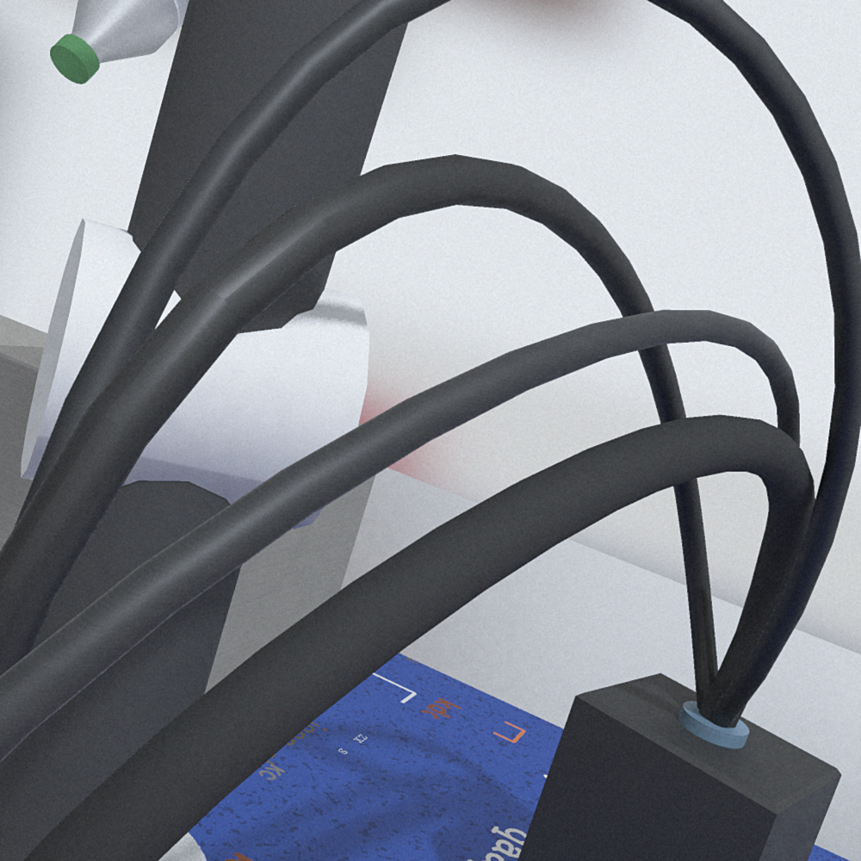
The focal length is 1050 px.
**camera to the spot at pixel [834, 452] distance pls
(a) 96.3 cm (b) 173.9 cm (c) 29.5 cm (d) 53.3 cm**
(c)

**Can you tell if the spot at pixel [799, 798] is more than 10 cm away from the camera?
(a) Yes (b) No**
(a)

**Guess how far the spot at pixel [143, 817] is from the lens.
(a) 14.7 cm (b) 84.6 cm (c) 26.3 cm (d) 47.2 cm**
(a)

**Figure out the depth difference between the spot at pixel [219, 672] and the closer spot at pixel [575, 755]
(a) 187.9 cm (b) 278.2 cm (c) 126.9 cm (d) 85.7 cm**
(c)

